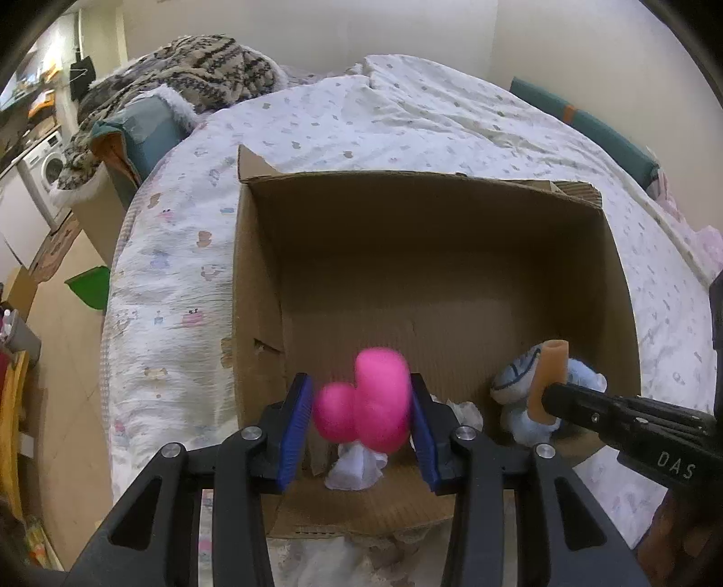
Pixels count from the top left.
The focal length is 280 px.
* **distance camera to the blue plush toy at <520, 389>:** 17.6 centimetres
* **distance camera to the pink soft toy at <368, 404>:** 9.5 centimetres
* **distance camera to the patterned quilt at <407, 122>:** 59.1 centimetres
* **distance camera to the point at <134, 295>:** 22.3 centimetres
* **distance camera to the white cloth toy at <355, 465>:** 15.2 centimetres
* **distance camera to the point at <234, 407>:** 20.2 centimetres
